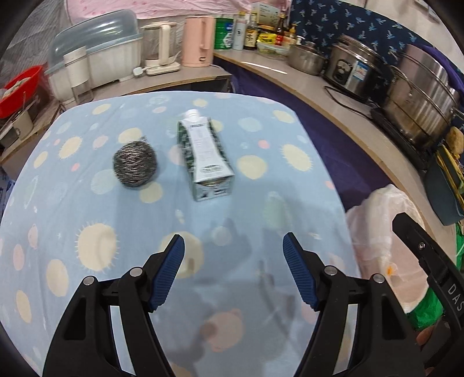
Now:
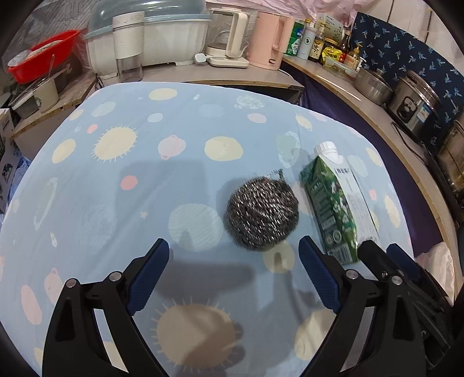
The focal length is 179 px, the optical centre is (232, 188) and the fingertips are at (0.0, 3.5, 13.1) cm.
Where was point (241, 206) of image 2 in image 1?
[116, 160]
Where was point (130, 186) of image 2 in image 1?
[75, 168]
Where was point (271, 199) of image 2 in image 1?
[130, 152]
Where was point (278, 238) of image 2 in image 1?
[141, 177]
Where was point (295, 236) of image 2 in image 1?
[162, 177]
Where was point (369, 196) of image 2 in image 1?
[257, 145]
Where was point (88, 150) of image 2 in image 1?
[55, 155]
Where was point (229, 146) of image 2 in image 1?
[133, 133]
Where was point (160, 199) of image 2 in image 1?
[89, 171]
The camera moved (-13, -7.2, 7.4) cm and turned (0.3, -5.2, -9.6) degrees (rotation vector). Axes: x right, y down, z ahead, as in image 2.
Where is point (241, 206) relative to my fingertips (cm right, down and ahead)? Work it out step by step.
Match in image 1: (116, 160)
Lens distortion: too large to triangulate
Depth: about 13.0 cm
Right of the camera = (x - centre x) * depth / focal length = (241 - 232) * 13.0 / 179 = 0.7 cm
Down from the camera = (y - centre y) * depth / focal length = (206 - 188) * 13.0 / 179 = 1.3 cm
From the fingertips = (right, down, depth) - fingertips = (0.7, 1.3, 13.0) - (0.0, 3.5, 13.1) = (0.7, -2.2, -0.1) cm
Between the fingers? no
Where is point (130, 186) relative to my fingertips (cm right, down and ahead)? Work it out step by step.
Match in image 1: (75, 168)
Lens distortion: too large to triangulate
Depth: about 16.3 cm
Right of the camera: about -10.6 cm
Down from the camera: about -0.2 cm
From the fingertips = (right, down, depth) - fingertips = (-10.6, -0.2, 16.3) - (0.0, 3.5, 13.1) = (-10.6, -3.7, 3.2) cm
Between the fingers? no
